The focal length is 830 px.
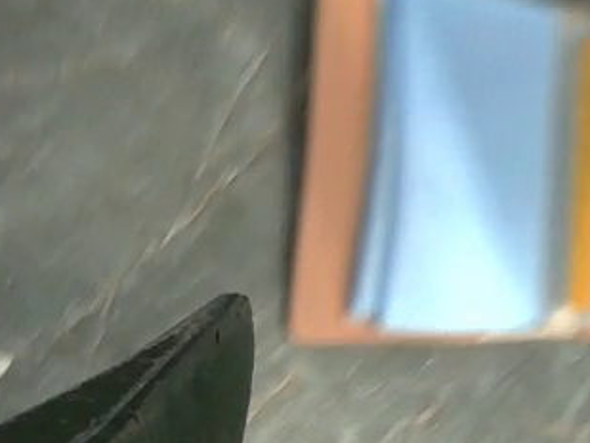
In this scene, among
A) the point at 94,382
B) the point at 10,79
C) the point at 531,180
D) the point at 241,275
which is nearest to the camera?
the point at 94,382

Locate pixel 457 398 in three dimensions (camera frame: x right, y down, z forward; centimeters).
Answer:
(4.8, 5.2, 23.8)

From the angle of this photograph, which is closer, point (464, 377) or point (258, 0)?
point (258, 0)

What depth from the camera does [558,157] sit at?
9.37 inches

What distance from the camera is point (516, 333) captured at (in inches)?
9.26

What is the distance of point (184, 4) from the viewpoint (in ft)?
0.664

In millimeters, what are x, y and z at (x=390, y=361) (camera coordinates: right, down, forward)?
(27, 39, 228)

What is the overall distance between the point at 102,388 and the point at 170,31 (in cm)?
11.7

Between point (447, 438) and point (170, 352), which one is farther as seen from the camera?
point (447, 438)

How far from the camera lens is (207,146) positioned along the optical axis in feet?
0.673

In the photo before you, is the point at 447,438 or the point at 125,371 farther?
the point at 447,438

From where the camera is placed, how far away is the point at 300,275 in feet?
0.700

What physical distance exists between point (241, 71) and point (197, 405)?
111mm

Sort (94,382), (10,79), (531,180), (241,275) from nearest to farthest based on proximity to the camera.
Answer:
1. (94,382)
2. (10,79)
3. (241,275)
4. (531,180)

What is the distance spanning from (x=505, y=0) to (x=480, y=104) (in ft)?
0.106

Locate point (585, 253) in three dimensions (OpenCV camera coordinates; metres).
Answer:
(0.090, 0.010, 0.245)

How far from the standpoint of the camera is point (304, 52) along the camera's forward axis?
21.6 cm

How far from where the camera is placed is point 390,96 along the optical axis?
0.699 feet

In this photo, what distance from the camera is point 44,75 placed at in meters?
0.189

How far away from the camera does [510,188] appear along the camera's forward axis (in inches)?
8.96

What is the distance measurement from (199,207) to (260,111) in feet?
0.094

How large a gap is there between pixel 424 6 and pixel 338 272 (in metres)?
0.074
